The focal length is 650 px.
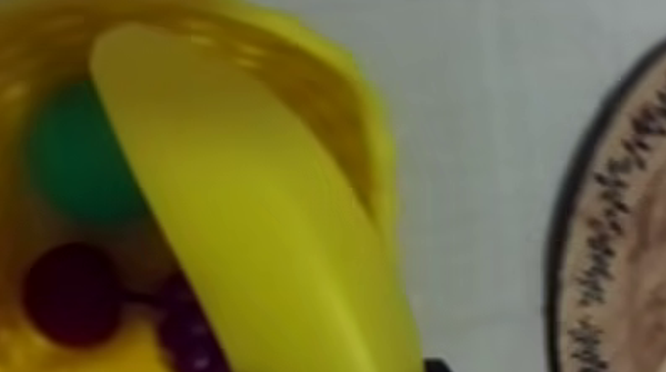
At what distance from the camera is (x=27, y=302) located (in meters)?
0.270

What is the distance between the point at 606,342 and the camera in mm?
318

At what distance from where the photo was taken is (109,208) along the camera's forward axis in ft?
0.882

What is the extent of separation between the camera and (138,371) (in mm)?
293

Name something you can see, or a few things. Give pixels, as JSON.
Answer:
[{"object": "banana", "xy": [249, 253]}]

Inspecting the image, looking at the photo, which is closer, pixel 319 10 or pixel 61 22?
pixel 61 22

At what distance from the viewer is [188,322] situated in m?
0.280

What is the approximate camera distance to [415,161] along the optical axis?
31.4 cm

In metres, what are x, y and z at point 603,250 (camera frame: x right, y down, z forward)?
(0.139, 0.033, 0.314)

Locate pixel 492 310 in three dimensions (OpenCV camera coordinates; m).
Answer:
(0.082, 0.065, 0.325)

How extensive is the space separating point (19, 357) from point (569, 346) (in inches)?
10.75

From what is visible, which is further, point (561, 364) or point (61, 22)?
point (561, 364)

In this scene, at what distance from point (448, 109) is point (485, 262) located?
0.260 ft

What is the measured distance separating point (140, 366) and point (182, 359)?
0.090ft

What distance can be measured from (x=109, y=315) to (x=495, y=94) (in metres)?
0.214

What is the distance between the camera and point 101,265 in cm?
27.7

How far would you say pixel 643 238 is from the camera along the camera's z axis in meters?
0.319
